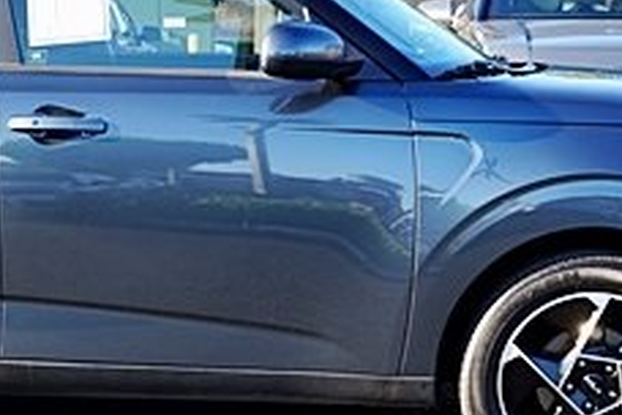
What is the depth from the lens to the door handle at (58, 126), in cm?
457.2
